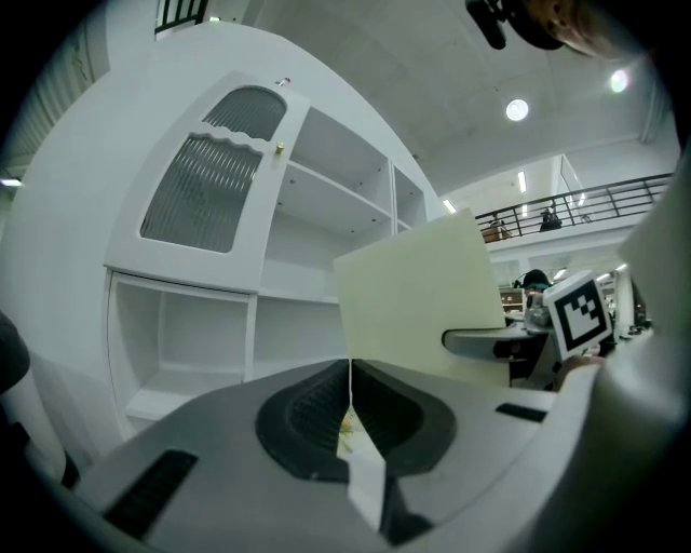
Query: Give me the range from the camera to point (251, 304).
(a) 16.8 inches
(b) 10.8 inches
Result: b
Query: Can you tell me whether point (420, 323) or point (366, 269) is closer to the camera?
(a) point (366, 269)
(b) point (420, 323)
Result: b
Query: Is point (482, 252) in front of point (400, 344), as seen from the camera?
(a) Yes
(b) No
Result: a
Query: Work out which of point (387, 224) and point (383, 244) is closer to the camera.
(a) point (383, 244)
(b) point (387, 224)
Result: a
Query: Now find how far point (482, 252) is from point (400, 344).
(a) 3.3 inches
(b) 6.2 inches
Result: b
